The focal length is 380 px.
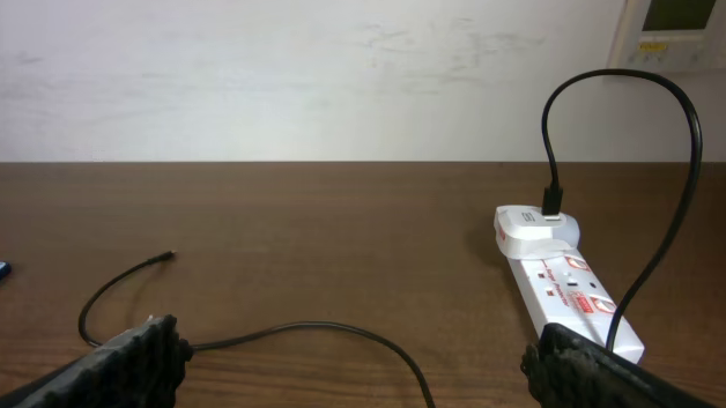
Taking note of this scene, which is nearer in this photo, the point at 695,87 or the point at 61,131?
the point at 695,87

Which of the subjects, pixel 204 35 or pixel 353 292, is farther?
pixel 204 35

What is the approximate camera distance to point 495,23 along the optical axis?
1.716ft

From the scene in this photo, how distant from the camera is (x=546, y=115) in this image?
33.8 cm

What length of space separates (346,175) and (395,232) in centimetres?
17.7

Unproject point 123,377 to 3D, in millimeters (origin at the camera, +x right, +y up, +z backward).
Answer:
(-47, -34, -72)

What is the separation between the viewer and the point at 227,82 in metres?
0.581

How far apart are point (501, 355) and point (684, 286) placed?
211 millimetres

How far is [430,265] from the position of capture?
39.1 centimetres

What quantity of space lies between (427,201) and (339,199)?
120 mm

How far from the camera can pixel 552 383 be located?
0.087 m

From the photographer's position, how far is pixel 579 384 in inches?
3.02

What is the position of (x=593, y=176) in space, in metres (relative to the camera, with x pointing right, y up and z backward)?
(0.351, 0.042, -0.568)

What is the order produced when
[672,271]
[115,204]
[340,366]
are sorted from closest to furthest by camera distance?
[340,366], [672,271], [115,204]

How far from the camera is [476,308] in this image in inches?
13.25

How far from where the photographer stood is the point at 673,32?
19.83 inches

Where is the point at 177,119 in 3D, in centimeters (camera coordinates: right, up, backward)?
(-30.6, 14.0, -61.4)

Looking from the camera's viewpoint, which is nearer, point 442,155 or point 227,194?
point 227,194

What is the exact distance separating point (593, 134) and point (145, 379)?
0.674 metres

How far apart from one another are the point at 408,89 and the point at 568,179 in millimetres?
274

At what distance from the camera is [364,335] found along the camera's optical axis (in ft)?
1.021

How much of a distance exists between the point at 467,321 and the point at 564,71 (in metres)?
0.426

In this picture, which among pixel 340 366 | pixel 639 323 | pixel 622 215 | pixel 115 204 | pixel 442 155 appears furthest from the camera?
pixel 442 155
